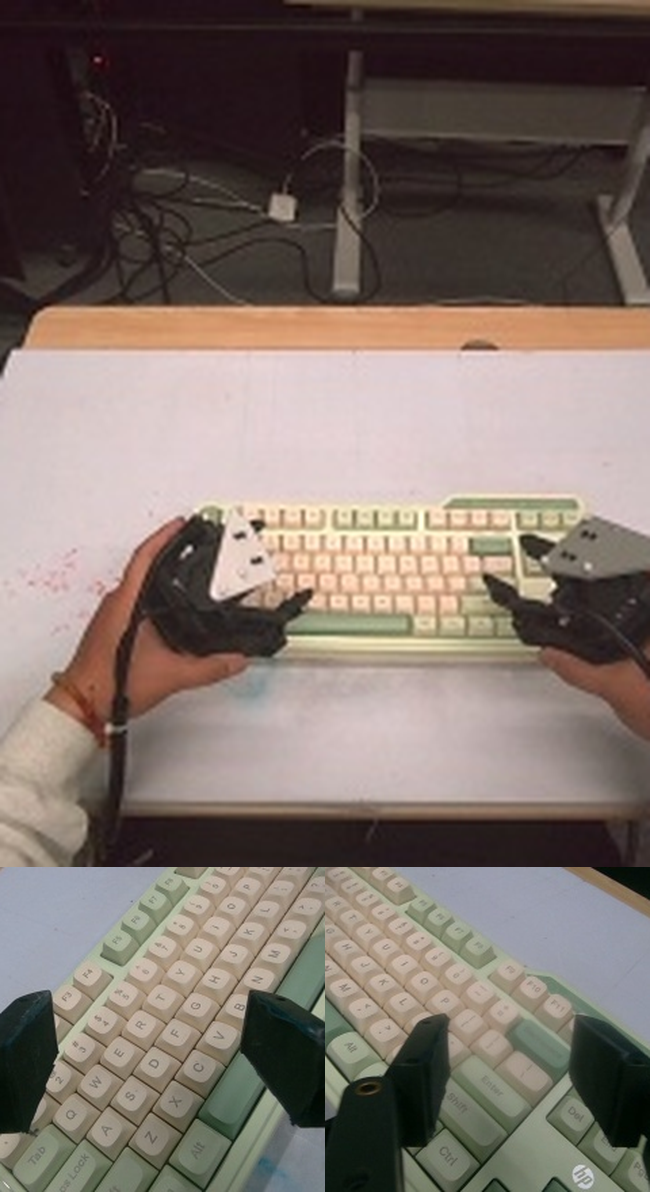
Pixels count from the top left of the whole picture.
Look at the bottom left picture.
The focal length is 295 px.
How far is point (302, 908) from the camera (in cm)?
16.5
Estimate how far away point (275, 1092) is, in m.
0.093
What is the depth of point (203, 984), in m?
0.157
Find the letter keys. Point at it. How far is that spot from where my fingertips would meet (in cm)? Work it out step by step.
Where the fingertips would meet: at (147, 1017), depth ≈ 10.8 cm
Letter keys: at (145, 1064), depth ≈ 14.4 cm
Forward = object depth − fingertip depth = 14.4 − 10.8 = 3.6 cm
Right of the fingertips ≈ 0.1 cm
Down from the fingertips ≈ 2.1 cm
Straight-line distance = √(forward² + right² + down²) = √(3.6² + 0.1² + 2.1²) = 4.2 cm
